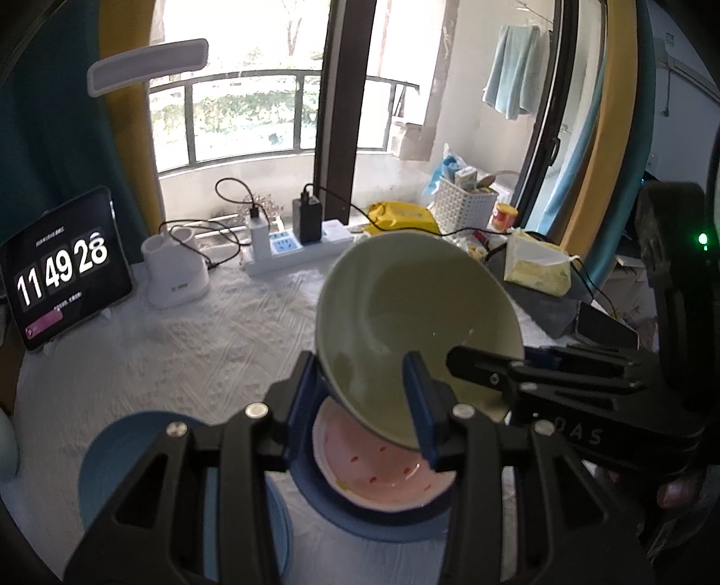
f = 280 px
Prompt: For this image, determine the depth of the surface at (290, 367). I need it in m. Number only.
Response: 0.293

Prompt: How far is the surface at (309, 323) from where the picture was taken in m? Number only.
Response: 0.346

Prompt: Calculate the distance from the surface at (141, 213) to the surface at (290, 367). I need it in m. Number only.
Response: 0.336

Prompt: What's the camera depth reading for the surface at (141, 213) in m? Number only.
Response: 0.320

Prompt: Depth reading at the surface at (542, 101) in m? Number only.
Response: 0.663

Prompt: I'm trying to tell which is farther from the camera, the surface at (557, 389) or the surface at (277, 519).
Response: surface at (277, 519)

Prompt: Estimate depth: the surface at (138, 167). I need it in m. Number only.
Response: 0.270

